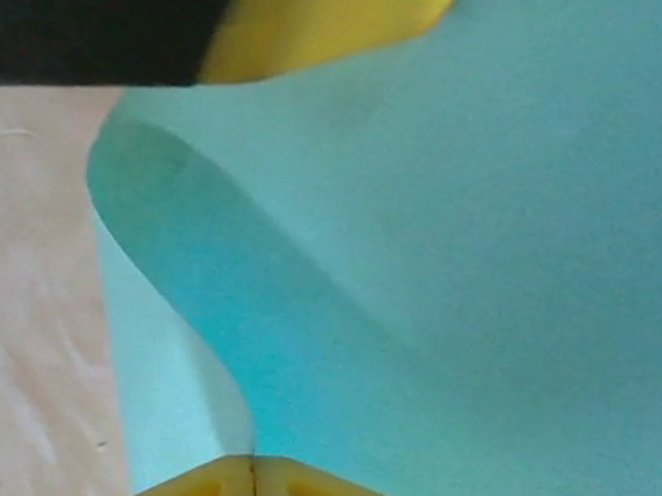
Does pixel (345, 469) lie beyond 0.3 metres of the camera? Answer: Nope
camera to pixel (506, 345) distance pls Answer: 0.097 metres
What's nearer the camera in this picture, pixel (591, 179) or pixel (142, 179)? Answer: Pixel (591, 179)
